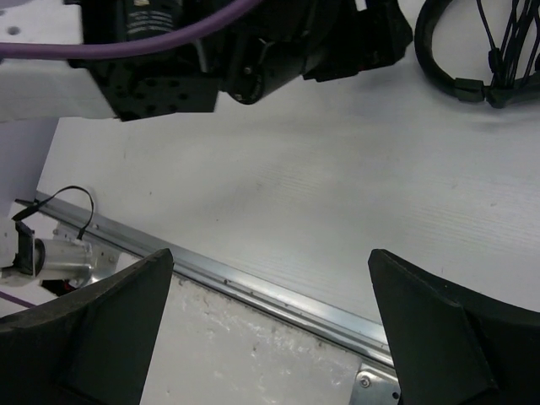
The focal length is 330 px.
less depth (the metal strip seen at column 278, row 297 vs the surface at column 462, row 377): The surface at column 462, row 377
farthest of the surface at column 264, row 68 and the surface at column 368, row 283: The surface at column 368, row 283
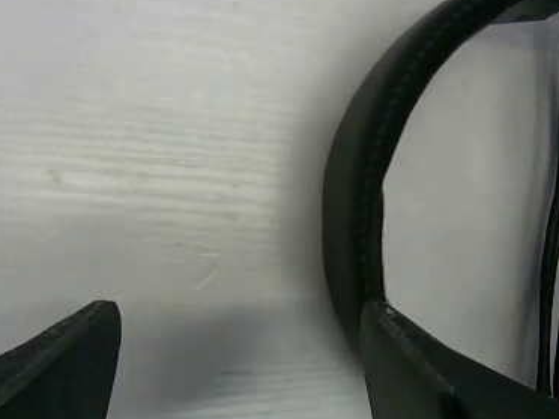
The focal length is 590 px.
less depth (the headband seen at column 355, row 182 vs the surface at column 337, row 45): The headband seen at column 355, row 182
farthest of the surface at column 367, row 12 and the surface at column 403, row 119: The surface at column 367, row 12
